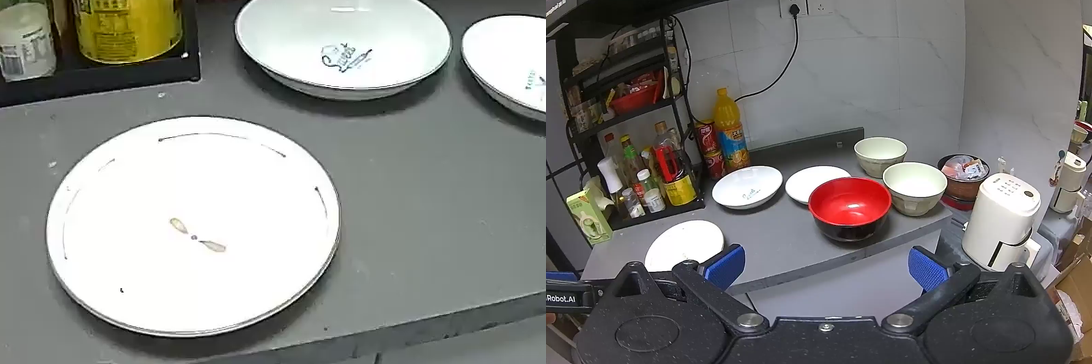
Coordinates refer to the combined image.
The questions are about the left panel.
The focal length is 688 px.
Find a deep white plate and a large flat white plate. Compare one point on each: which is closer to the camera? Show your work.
Deep white plate: pixel (343, 35), depth ~ 67.3 cm
Large flat white plate: pixel (193, 226), depth ~ 47.1 cm
Depths: 47.1 < 67.3
Closer to the camera: large flat white plate
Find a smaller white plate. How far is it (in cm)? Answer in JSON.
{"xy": [533, 65], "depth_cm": 66.9}
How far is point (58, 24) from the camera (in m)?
0.568
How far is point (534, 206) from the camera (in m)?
0.531
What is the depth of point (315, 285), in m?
0.454
